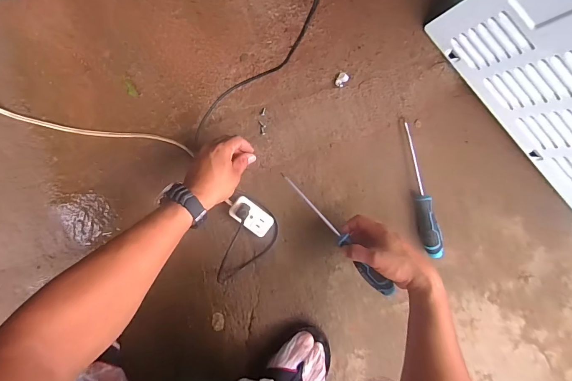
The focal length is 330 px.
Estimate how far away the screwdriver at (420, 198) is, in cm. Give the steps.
Opposite edges: (403, 122), (441, 258)
Physical span across the view ≈ 25.8 cm
Span in pixels = √((441 - 403)² + (258 - 122)²) = 141 px
Distance = focal length · physical span / span in pixels = 330 · 25.8 / 141 = 60.4 cm
